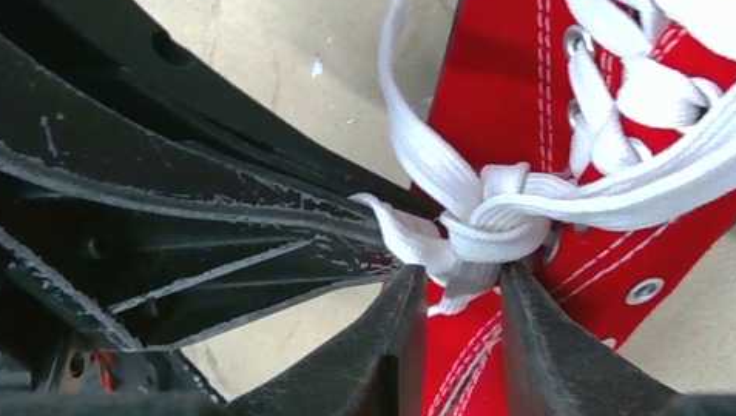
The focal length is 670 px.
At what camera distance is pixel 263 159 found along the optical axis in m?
0.15

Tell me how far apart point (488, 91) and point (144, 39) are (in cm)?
7.4

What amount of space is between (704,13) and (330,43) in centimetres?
15.4

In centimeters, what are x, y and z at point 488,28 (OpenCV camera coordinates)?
(2.7, -4.1, 14.9)

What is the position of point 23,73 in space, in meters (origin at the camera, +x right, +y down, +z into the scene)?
(-0.056, -0.022, 0.119)

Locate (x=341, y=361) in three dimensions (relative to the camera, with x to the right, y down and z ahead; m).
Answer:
(-0.003, 0.021, 0.092)

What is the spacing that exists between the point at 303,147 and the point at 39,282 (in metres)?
0.06

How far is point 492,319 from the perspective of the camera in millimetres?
160

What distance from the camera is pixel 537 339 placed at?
0.313 feet

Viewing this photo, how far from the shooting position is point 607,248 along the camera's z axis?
11.7 centimetres

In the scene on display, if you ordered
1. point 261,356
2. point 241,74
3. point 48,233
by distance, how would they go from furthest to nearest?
1. point 261,356
2. point 241,74
3. point 48,233

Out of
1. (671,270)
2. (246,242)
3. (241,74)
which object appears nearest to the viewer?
(671,270)

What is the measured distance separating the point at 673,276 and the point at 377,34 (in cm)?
12.9

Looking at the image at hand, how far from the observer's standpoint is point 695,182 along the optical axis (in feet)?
0.29

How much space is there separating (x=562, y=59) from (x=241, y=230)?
0.264 feet

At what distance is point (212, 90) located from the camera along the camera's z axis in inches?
5.96

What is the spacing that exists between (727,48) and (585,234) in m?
0.04

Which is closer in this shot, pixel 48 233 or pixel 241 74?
pixel 48 233

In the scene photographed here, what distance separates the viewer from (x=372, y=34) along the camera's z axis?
0.22 metres

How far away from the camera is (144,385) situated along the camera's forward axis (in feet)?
1.44

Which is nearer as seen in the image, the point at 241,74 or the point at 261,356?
the point at 241,74

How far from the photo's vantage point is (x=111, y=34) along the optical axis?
5.43 inches

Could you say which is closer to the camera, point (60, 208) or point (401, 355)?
point (401, 355)
